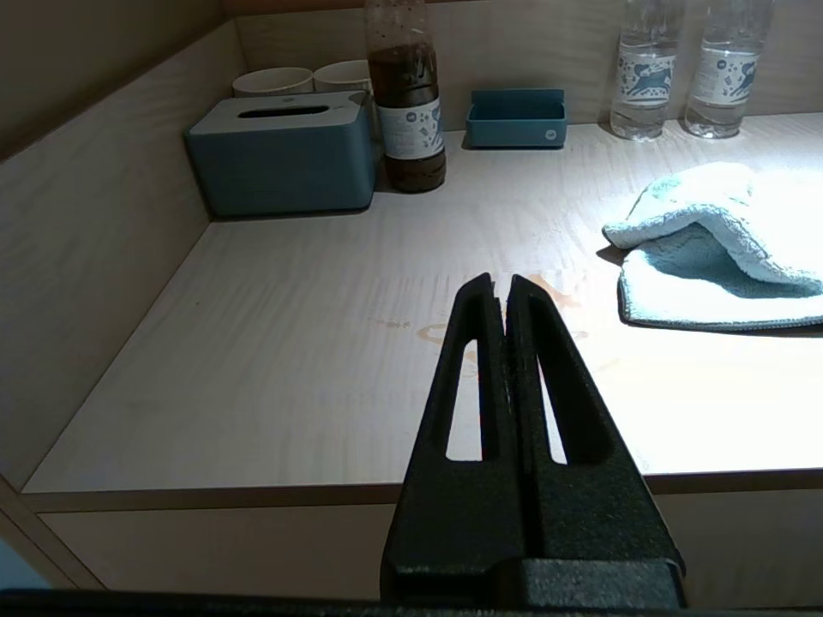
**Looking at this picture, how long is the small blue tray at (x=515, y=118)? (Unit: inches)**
It comes to about 4.6 in.

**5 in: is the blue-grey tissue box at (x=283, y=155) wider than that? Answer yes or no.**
yes

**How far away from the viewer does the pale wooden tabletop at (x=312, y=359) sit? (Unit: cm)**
Somewhere near 39.9 cm.

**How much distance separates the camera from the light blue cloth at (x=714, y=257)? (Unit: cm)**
About 42.1 cm from the camera.

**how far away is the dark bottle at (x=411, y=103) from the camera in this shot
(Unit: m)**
Somewhere near 0.525 m.

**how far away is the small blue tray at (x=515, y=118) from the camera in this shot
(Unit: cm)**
The depth is 67.5 cm.

